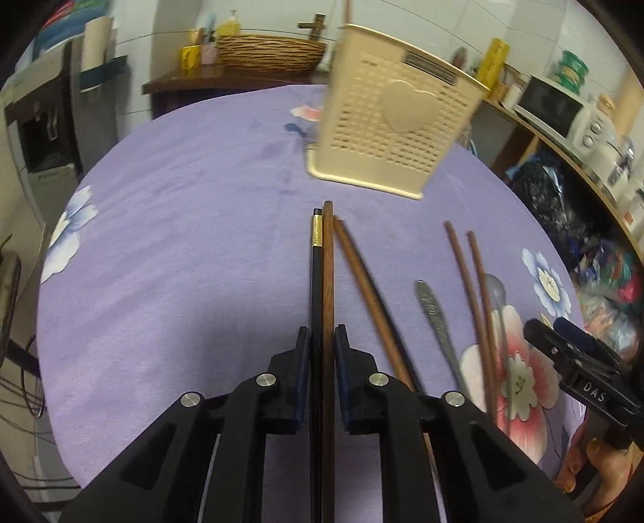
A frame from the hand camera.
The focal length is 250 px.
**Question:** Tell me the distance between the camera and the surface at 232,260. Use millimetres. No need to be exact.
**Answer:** 150 mm

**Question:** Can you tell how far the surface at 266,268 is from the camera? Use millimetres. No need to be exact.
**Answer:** 154 mm

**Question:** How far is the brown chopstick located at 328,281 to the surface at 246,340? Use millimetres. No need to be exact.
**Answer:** 61 mm

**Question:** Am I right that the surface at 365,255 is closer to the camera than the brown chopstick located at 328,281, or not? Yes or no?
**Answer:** no

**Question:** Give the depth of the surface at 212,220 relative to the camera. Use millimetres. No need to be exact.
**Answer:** 165 mm

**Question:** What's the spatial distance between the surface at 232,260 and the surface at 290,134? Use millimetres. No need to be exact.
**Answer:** 207 mm

